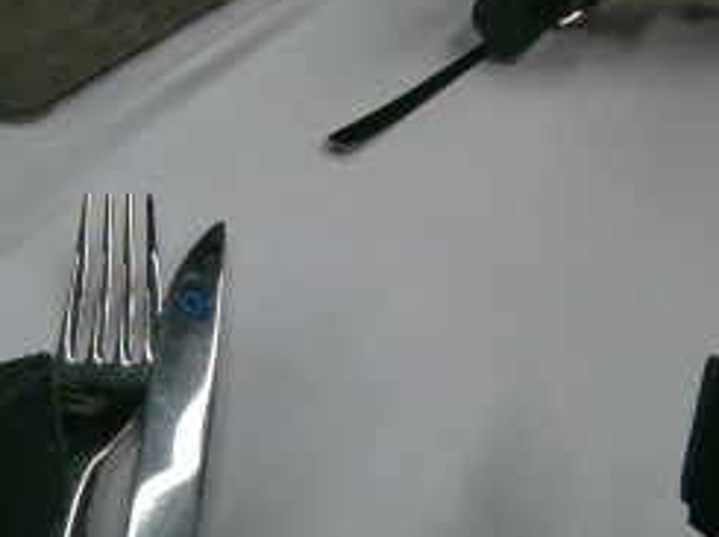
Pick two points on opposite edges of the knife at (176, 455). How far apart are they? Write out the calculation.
Physical size ≈ 1.3 cm
Opposite edges: (141, 451), (205, 460)
Apparent size = sqrt((205 - 141)^2 + (460 - 451)^2) = 65 px
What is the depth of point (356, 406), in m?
0.151
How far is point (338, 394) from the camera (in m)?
0.152
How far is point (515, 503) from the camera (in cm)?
13.9
